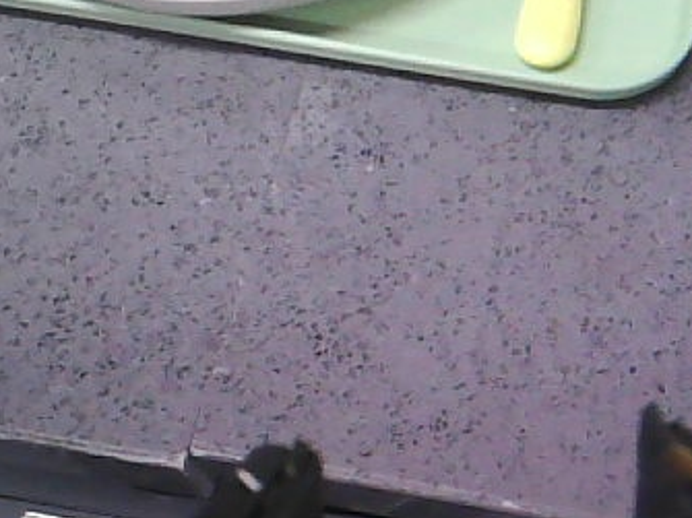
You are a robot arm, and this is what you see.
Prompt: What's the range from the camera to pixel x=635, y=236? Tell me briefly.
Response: The depth of pixel x=635, y=236 is 326 mm.

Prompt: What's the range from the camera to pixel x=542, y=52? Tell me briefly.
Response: The depth of pixel x=542, y=52 is 353 mm.

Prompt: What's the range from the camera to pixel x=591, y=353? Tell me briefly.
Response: The depth of pixel x=591, y=353 is 310 mm.

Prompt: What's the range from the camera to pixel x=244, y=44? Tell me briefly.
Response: The depth of pixel x=244, y=44 is 370 mm.

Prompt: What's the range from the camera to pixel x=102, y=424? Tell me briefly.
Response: The depth of pixel x=102, y=424 is 315 mm.

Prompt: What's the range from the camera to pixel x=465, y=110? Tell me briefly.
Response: The depth of pixel x=465, y=110 is 355 mm.

